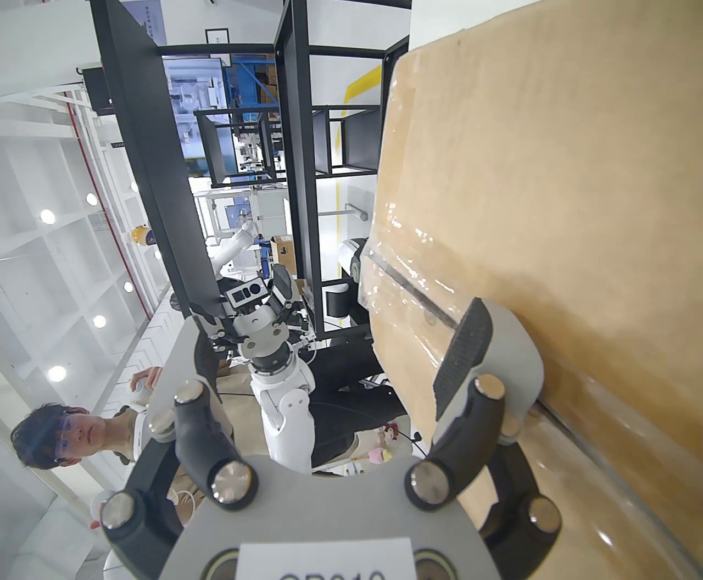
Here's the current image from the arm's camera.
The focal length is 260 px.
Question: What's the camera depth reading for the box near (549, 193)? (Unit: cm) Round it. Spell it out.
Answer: Eight centimetres.

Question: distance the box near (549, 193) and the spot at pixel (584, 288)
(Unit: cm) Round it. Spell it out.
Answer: Three centimetres.

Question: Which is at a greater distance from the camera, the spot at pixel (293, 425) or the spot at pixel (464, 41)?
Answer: The spot at pixel (293, 425).

